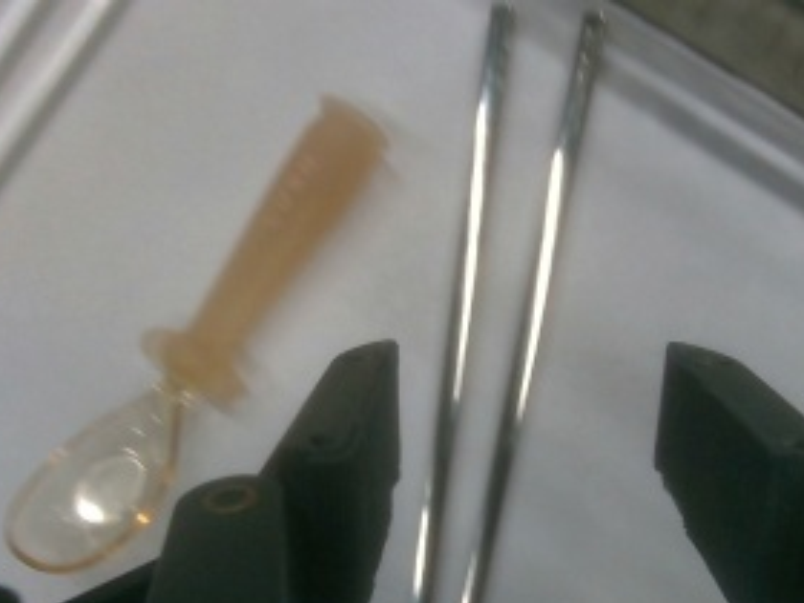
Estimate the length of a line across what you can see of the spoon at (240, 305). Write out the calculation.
True span ≈ 13.6 cm
Endpoints: (38, 566), (376, 130)
Apparent span = √((376 − 38)² + (566 − 130)²) = 552 px
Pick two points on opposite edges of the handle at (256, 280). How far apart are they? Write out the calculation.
True span ≈ 8.0 cm
Endpoints: (179, 384), (374, 124)
Apparent span = √((374 − 179)² + (384 − 124)²) = 325 px
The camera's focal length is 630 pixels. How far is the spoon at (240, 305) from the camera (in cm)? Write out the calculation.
Distance = focal length × true span ÷ apparent span = 630 × 13.6 ÷ 552 = 15.5 cm
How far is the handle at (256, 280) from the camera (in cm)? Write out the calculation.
Distance = focal length × true span ÷ apparent span = 630 × 8.0 ÷ 325 = 15.5 cm
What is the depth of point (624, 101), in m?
0.174
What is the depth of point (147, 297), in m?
0.164
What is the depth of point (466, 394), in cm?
16.0
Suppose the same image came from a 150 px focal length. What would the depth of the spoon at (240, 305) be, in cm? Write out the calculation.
Distance = focal length × true span ÷ apparent span = 150 × 13.6 ÷ 552 = 3.7 cm
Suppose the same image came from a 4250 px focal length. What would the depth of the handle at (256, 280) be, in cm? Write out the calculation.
Distance = focal length × true span ÷ apparent span = 4250 × 8.0 ÷ 325 = 104.6 cm
